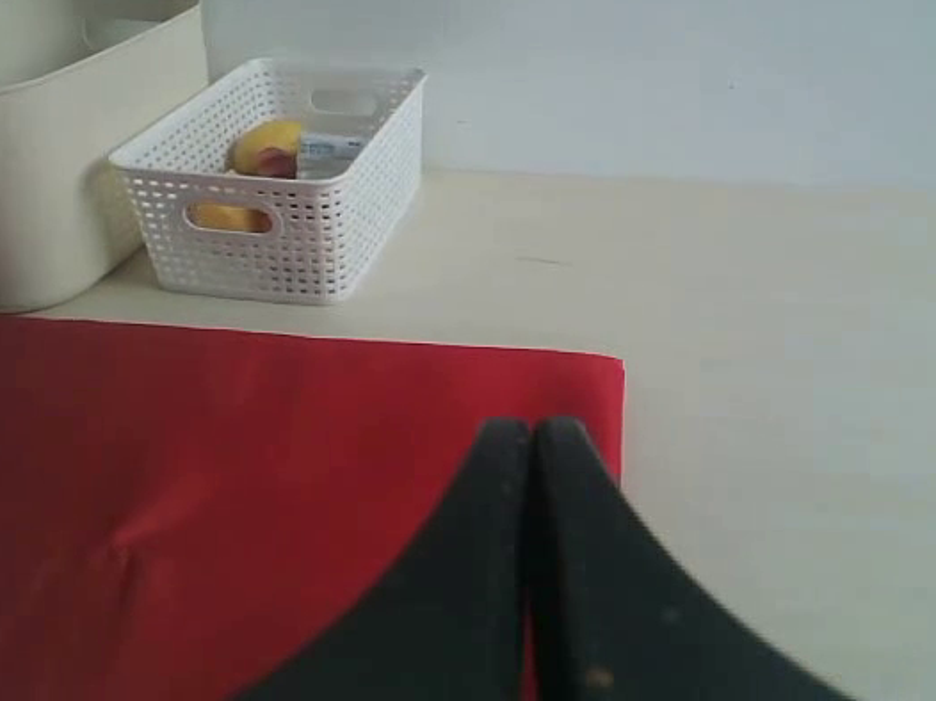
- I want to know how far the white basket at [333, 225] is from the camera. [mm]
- 517 mm
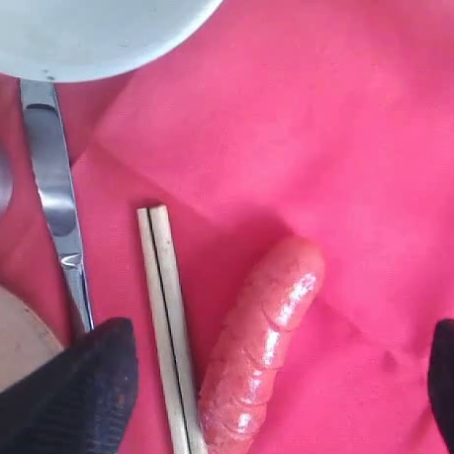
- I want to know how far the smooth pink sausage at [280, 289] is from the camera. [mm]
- 186 mm
